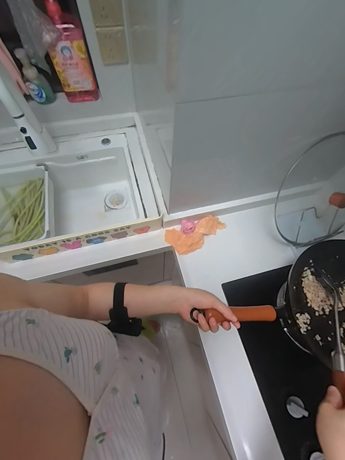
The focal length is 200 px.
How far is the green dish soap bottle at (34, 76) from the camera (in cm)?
61.8
